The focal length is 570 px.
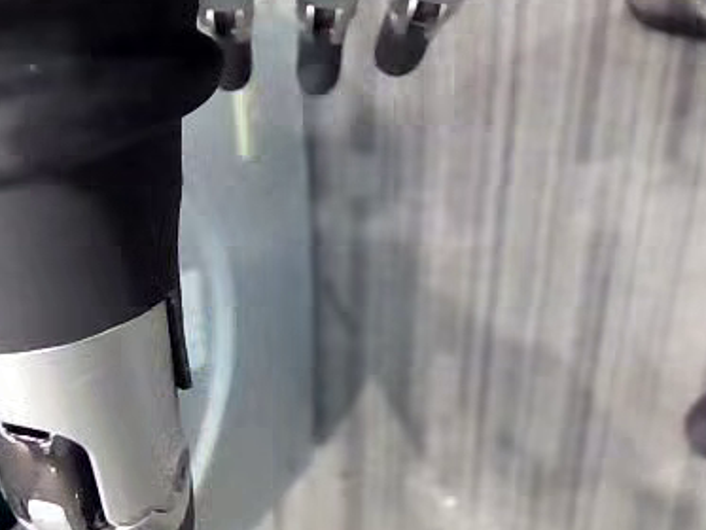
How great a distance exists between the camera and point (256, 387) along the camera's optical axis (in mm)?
624

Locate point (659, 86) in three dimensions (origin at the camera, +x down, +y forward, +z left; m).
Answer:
(-0.152, 0.524, -0.253)

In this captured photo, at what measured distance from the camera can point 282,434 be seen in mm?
700

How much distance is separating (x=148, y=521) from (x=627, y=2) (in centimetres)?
56.1

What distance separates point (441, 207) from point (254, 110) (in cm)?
22.1

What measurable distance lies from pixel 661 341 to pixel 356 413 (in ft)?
1.127

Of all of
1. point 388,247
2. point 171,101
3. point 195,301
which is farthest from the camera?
point 388,247

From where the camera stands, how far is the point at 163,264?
70 millimetres

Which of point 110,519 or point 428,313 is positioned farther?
point 428,313

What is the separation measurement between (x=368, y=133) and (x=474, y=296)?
0.208 metres

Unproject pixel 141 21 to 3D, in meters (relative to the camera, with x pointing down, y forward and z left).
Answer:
(-0.024, 0.053, 0.021)

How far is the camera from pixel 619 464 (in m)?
0.640

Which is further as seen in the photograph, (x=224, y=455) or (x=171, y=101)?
(x=224, y=455)

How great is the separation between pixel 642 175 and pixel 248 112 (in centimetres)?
36.3

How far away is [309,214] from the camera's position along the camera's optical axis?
69.2 cm

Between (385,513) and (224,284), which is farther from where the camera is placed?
(385,513)

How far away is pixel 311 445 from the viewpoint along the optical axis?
2.532 ft

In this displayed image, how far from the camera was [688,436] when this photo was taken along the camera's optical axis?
23.89 inches

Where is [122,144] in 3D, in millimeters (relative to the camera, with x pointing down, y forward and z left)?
(-13, 56, 24)

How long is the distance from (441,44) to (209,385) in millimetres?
400

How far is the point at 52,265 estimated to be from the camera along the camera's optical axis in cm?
5.8

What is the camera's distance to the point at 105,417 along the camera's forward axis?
0.071 meters

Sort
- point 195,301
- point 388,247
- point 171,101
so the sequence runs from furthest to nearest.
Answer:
point 388,247 → point 195,301 → point 171,101
